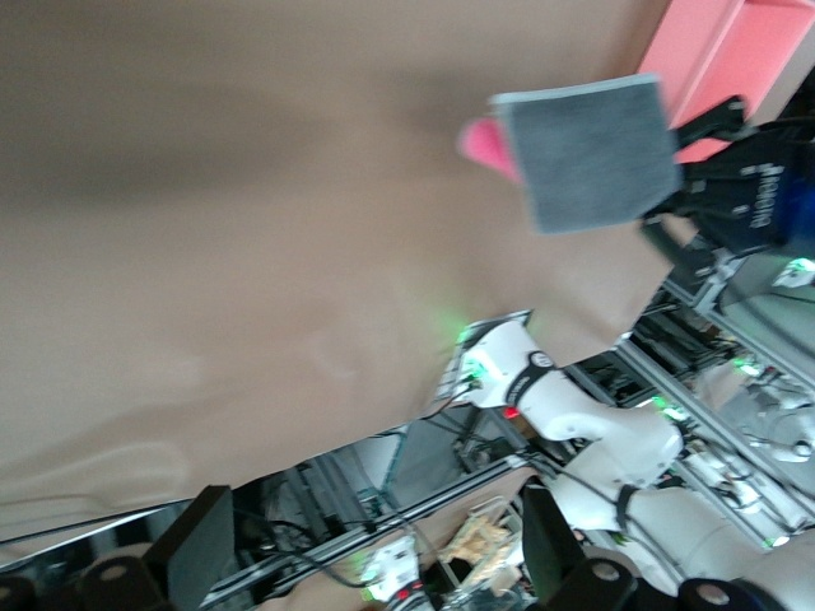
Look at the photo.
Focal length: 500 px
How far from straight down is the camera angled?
55°
